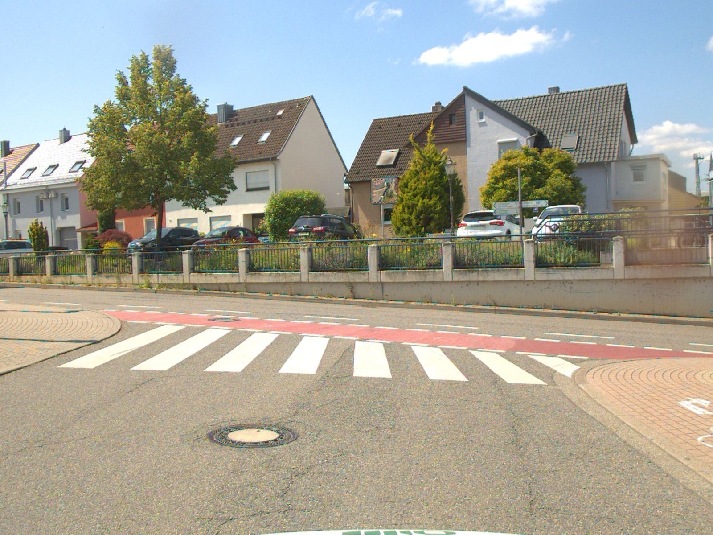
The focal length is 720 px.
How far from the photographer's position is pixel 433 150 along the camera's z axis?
4007 cm

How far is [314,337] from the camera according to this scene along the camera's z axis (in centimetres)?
1363

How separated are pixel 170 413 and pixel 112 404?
0.82 m

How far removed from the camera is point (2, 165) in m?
76.6

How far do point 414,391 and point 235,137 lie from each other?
50.2 metres

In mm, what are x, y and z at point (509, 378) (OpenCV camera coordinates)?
(2012, 1397, 9471)

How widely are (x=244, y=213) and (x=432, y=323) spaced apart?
37681mm

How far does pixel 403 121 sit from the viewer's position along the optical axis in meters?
49.5

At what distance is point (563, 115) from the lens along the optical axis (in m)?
43.3

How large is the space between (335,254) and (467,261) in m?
4.80

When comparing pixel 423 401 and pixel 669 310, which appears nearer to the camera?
pixel 423 401

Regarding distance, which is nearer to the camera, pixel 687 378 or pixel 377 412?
pixel 377 412

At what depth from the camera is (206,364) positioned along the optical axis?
10053 mm

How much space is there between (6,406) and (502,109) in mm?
38314

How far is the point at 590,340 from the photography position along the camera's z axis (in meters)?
14.6

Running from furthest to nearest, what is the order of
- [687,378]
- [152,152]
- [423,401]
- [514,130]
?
1. [514,130]
2. [152,152]
3. [687,378]
4. [423,401]

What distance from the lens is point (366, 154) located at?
158ft

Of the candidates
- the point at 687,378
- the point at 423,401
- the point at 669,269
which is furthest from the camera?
the point at 669,269

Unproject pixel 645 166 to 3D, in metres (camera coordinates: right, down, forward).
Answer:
(16.32, -5.40, 40.49)

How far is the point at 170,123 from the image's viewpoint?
2952cm

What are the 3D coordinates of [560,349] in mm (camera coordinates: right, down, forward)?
(3711, 1413, 13067)

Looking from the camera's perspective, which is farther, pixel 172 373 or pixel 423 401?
pixel 172 373

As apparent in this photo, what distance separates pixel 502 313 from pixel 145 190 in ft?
53.2
